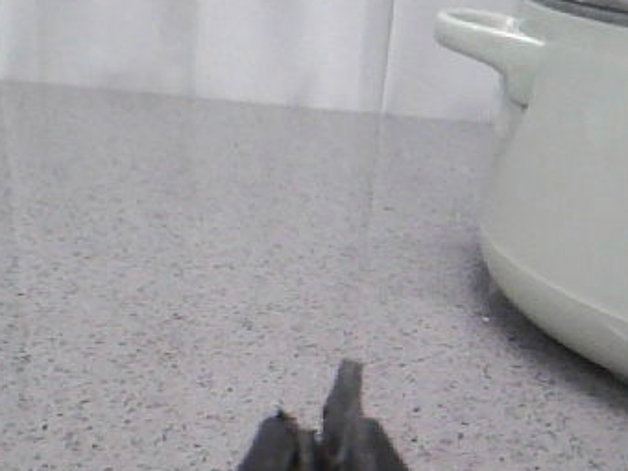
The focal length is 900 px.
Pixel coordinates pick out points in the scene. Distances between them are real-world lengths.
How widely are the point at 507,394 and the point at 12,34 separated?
58.2 centimetres

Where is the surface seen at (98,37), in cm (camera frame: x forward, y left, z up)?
(76.3, 17.8, 16.3)

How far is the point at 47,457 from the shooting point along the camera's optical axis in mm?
272

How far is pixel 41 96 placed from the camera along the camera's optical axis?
731 mm

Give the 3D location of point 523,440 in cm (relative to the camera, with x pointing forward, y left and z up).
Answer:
(29.7, -7.0, -6.8)

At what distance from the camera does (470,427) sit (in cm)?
30.2

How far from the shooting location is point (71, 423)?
290 millimetres

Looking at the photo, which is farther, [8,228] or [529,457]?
[8,228]

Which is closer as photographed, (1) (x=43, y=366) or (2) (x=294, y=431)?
(2) (x=294, y=431)

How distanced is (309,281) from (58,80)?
1.468 ft

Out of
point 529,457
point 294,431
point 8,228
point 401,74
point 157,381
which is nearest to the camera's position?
point 294,431

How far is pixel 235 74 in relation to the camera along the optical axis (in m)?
0.78

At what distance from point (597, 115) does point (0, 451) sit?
0.728ft

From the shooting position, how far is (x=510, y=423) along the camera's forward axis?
307mm

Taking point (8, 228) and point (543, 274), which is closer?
point (543, 274)

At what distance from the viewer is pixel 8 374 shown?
0.32 meters

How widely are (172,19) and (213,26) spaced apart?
3.4 cm

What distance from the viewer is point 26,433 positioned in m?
0.28

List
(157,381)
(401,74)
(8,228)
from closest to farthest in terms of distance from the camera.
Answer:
(157,381) < (8,228) < (401,74)

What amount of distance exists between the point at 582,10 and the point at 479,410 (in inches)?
5.68

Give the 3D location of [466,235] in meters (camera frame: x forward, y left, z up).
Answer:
(0.489, -0.082, 0.000)

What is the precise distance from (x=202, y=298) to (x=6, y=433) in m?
0.12

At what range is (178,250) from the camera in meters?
0.44
